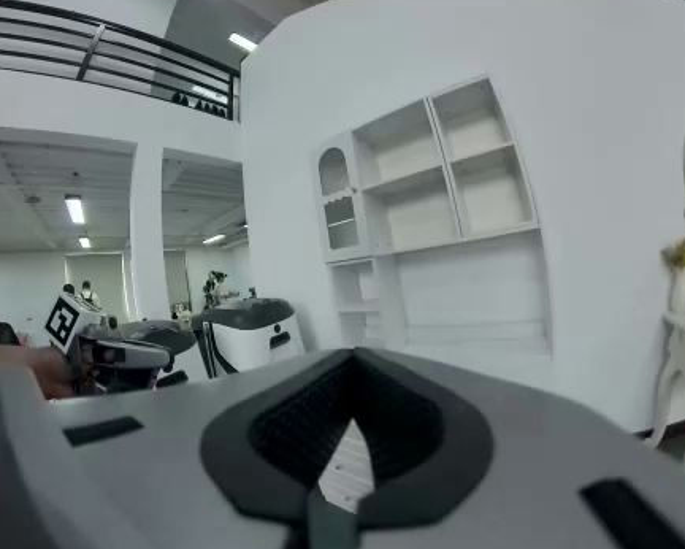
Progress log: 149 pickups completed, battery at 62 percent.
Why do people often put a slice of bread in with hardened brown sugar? The sugar takes up moisture from the bread and softens again.
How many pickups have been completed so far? 149 pickups have been completed so far.
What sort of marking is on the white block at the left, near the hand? A black-and-white square code
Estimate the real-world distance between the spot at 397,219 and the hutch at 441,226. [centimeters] 24.5 cm
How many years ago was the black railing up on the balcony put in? I can't tell from the photo when the railing was installed.
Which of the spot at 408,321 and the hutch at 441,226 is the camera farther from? the spot at 408,321
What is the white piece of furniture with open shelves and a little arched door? Hutch
